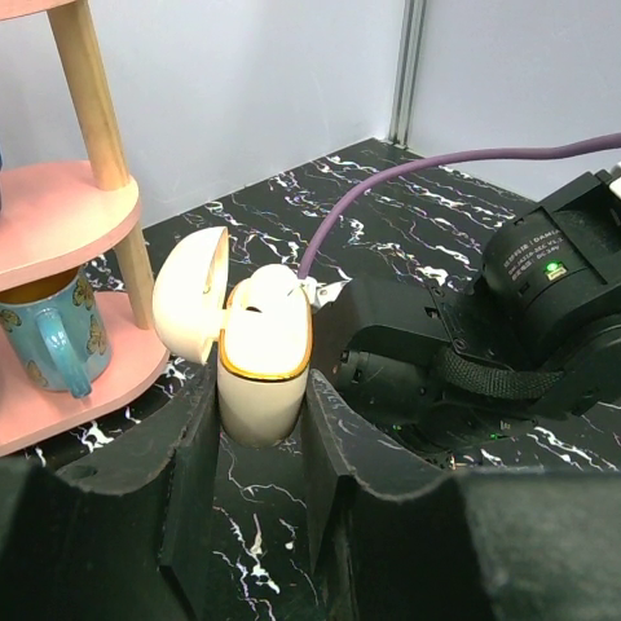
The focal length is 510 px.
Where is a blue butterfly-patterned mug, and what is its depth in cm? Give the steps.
Location: (49, 317)
Opposite edges: (16, 353), (103, 324)
Span in pixels = √((103 - 16)² + (353 - 324)²) = 92 px
Physical span ≈ 7.9 cm
Distance = focal length × physical span / span in pixels = 510 × 7.9 / 92 = 43.8 cm
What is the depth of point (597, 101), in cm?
70.1
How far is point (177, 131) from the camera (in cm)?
71.5
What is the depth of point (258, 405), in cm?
11.8
